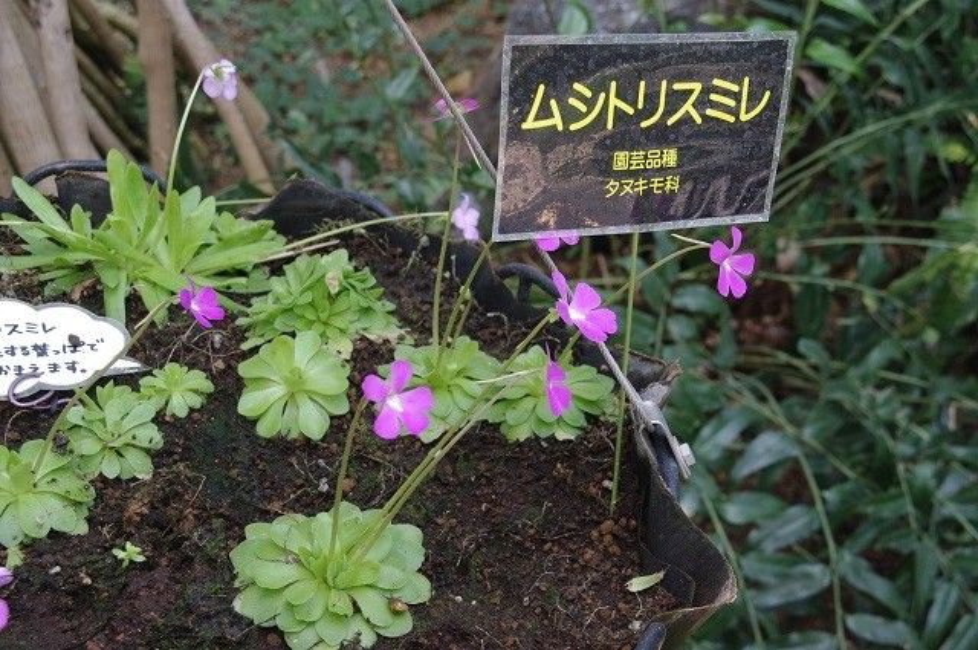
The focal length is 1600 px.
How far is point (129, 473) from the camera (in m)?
0.733
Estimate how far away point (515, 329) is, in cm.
82.4
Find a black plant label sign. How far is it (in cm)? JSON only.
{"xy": [637, 130], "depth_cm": 66.9}
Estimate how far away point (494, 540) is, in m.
0.731
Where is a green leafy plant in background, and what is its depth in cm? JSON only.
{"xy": [323, 305], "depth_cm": 79.4}
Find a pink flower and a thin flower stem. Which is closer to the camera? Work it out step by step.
Pink flower: at (398, 403), depth ≈ 63.4 cm
Thin flower stem: at (625, 361), depth ≈ 72.3 cm
Comparison: 63.4 < 72.3
Closer: pink flower
